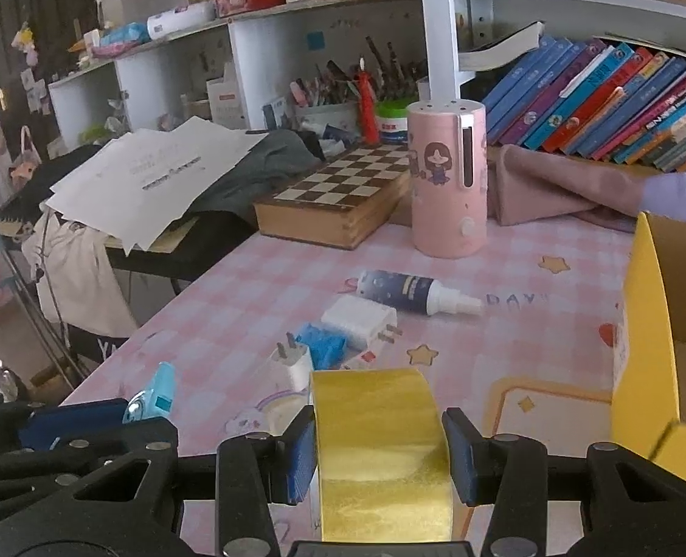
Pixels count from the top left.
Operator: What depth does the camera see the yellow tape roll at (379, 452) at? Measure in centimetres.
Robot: 11.3
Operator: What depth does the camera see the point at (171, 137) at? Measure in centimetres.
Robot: 80.9
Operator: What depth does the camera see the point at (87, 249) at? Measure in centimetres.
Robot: 66.6
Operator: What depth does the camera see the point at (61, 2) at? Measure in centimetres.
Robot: 123.5
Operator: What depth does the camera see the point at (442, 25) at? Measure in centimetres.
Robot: 54.4
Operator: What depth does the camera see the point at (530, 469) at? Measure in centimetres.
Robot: 7.5
